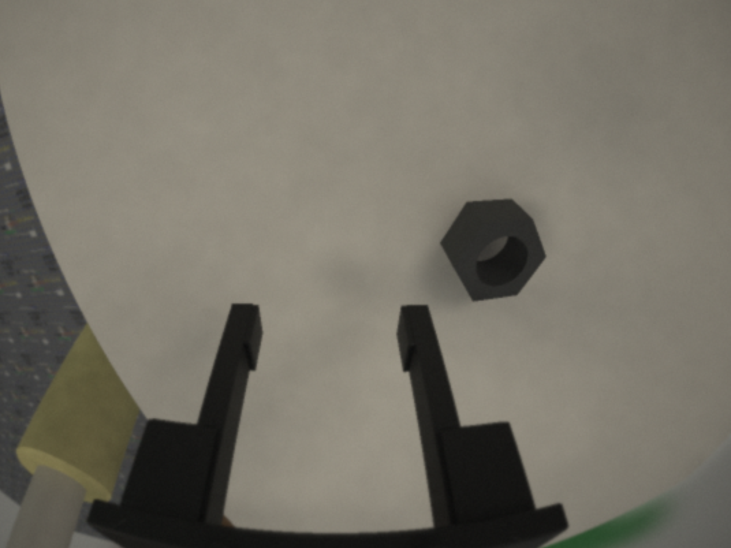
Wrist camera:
- What is the distance between the camera and the spot at (560, 74)? No need to be exact.
- Roughly 11 cm.
- Find the depth of the nut located at (507, 261). No need to be exact.
- Roughly 14 cm.
- how far away is the spot at (261, 376) from the camera in this shot
No need to be exact.
- Roughly 17 cm.
- depth from camera for the spot at (726, 85)
No need to be exact.
- Roughly 11 cm.
- Roughly how far is the nut located at (507, 261) from the spot at (261, 376) in the actual scene? No need to be exact.
- Roughly 12 cm.
